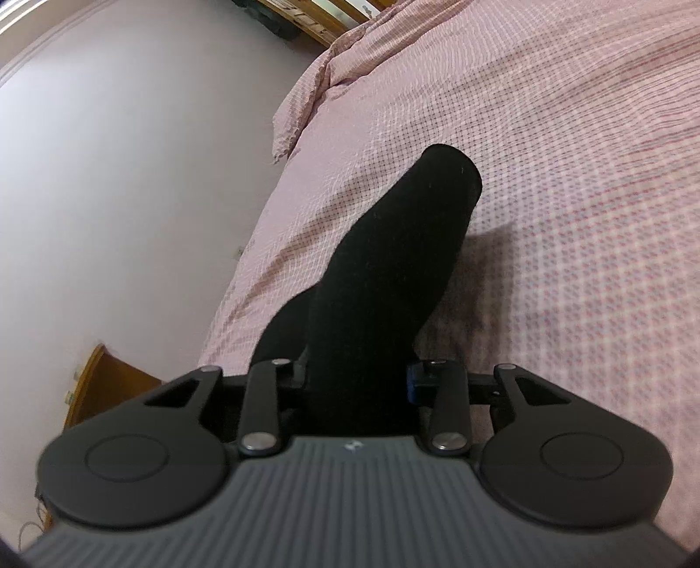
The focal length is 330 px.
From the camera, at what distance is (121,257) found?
1.23 meters

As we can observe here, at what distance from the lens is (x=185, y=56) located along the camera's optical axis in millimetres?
1603

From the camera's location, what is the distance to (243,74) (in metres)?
1.94

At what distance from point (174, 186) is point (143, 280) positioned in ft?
1.75

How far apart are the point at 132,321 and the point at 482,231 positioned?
152.0 cm

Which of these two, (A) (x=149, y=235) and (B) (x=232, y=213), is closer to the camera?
(A) (x=149, y=235)

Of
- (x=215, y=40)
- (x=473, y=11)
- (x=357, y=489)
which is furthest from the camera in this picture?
(x=215, y=40)

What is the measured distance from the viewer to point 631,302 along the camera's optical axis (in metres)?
0.12

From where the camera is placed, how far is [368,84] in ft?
2.19

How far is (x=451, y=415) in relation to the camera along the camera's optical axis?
0.221 feet

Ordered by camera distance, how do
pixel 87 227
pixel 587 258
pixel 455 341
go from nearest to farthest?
pixel 587 258
pixel 455 341
pixel 87 227

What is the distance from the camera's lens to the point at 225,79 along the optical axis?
5.959 ft

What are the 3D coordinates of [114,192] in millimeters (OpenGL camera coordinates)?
(-1203, 419, -1240)

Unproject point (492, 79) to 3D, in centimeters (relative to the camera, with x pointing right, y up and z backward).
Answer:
(14.9, 21.8, -28.7)

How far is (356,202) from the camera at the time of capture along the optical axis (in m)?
0.41

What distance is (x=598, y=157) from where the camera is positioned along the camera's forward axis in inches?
6.56

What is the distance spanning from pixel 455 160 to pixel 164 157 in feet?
5.94

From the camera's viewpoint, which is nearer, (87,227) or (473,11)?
(473,11)

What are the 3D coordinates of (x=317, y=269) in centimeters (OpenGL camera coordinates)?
(-5.2, 1.0, -42.5)

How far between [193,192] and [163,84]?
80.9 cm

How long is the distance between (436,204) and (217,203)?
1.77m

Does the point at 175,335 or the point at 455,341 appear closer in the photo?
the point at 455,341

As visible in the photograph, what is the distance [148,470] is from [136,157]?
1.85 meters
